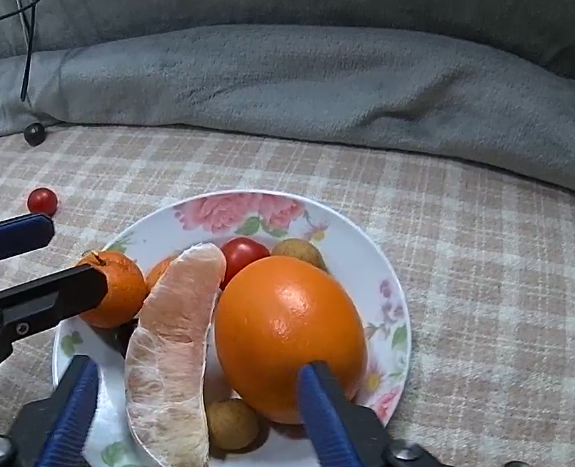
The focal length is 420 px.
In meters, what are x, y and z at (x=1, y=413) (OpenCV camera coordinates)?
(-0.168, 0.110, 0.193)

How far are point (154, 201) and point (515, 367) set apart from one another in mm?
264

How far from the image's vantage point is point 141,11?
32.2 cm

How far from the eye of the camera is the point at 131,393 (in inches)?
6.49

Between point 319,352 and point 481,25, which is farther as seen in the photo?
point 481,25

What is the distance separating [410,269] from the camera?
245mm

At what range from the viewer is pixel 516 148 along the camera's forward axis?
0.880 feet

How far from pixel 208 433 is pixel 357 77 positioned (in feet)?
0.84

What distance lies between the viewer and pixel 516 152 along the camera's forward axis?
27.0 centimetres

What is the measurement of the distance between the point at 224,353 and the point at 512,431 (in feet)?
0.51

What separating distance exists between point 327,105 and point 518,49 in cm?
16.2

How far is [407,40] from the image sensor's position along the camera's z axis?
0.28 m

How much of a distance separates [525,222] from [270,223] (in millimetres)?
179

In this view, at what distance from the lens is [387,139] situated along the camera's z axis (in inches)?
11.91

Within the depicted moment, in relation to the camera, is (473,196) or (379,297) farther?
(473,196)

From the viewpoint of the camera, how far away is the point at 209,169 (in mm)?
312

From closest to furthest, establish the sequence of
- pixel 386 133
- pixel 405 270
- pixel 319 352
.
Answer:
pixel 319 352 < pixel 405 270 < pixel 386 133

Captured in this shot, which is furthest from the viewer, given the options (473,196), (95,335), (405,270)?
(473,196)

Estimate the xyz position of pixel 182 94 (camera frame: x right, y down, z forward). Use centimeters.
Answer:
(-8.1, -11.4, 32.3)

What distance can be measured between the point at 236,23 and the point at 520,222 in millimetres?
265

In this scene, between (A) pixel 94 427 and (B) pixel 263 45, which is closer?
(A) pixel 94 427

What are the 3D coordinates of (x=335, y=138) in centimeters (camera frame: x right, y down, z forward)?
(3.8, -7.1, 31.2)

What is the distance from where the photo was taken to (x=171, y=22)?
327 millimetres
